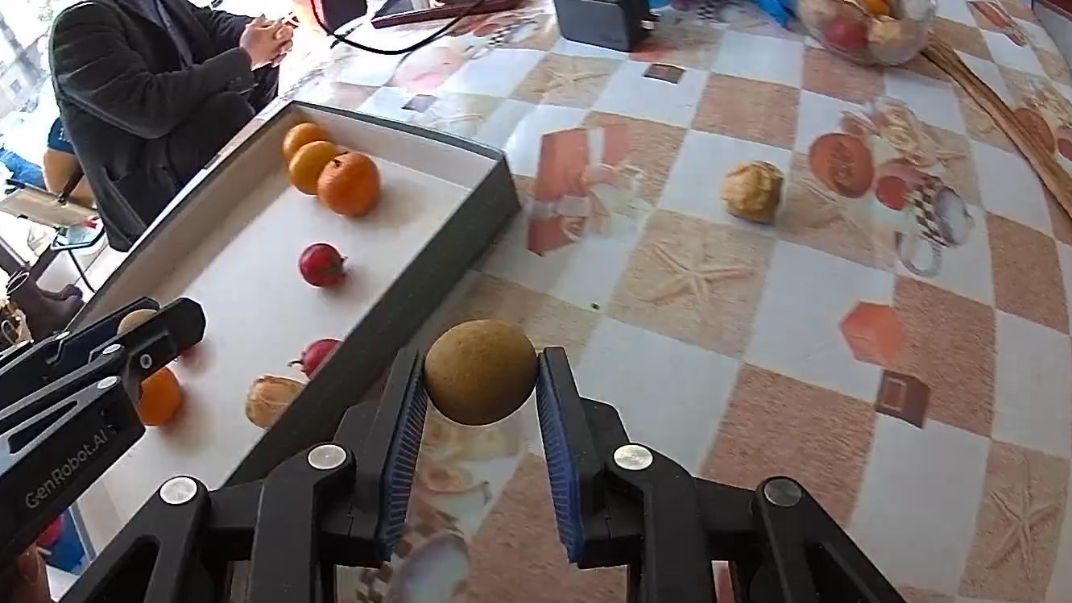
In this photo, would you say the wrinkled tan fruit at (478,373) is down or up from the phone at (429,2)?

down

Check this for me: is the wrinkled tan fruit at (478,373) narrower than 5 centimeters? (yes/no)

Yes

Tell me whether the phone at (429,2) has to head closer to the camera or farther from the camera to reach the wrinkled tan fruit at (478,373).

closer

